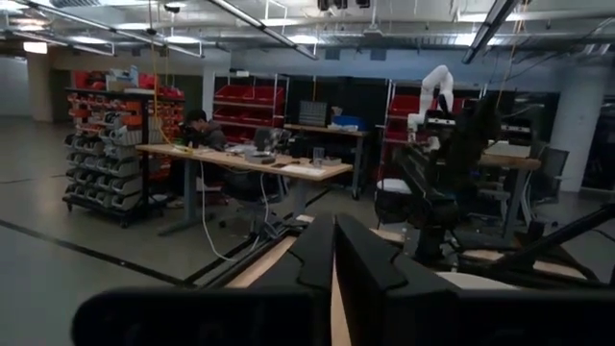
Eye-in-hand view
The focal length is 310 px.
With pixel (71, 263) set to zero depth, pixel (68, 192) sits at 1.0 m.
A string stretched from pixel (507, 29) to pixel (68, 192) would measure 5.8 m.
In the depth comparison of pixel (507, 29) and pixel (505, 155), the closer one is pixel (505, 155).
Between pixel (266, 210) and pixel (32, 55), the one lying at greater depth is pixel (32, 55).
